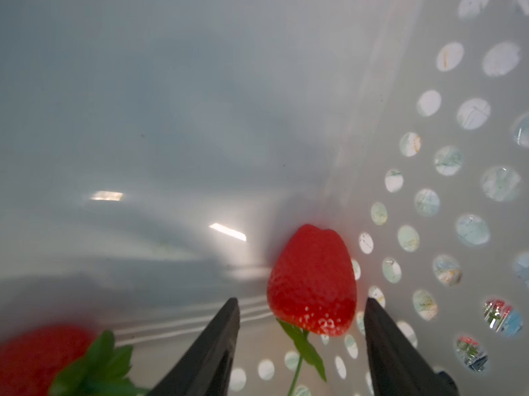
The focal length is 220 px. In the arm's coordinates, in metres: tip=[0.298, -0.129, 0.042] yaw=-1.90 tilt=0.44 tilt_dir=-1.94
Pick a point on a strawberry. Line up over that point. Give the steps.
Strawberry: at (312, 279)
Spot straight below the gripper: (297, 310)
Error right in the image ≈ 0.009 m
Error up in the image ≈ 0.011 m
Image right, in the arm's axes = (cos(yaw), sin(yaw)) = (cos(-1.90), sin(-1.90)) = (-0.323, -0.946)
Image up, in the arm's axes = (-sin(yaw), cos(yaw)) = (0.946, -0.323)
Move = error right × image right + error up × image up = 0.009 × (-0.323, -0.946) + 0.011 × (0.946, -0.323) = (0.007, -0.012) m
Target = tip + move = (0.298, -0.129) + (0.007, -0.012) = (0.305, -0.141) m
Length of the move = √(0.007² + (-0.012)²) = 0.014 m
Lined up before moving (within 0.02 m)? 0.014 < 0.02, so yes
